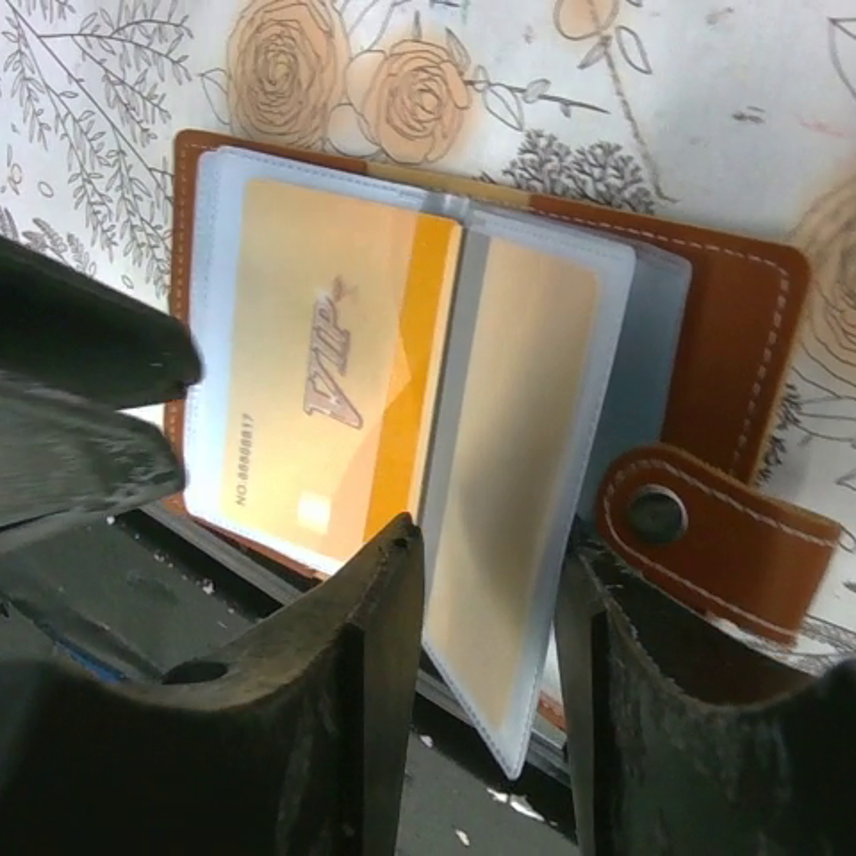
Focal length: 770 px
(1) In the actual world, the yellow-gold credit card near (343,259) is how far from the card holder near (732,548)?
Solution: approx. 102 mm
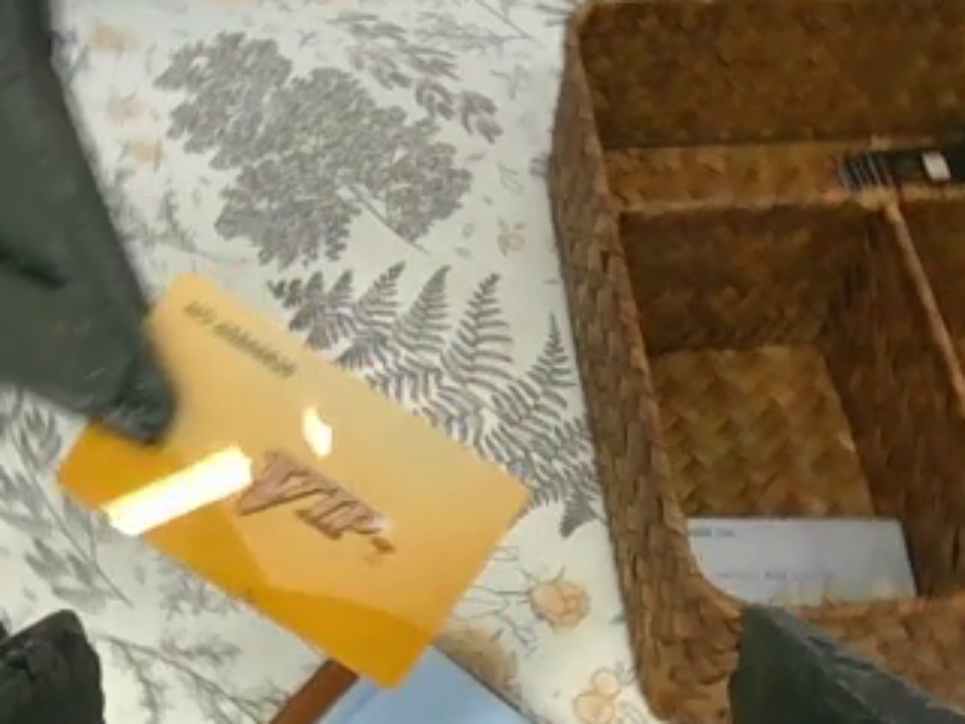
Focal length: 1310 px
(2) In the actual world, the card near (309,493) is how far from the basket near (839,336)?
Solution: approx. 275 mm
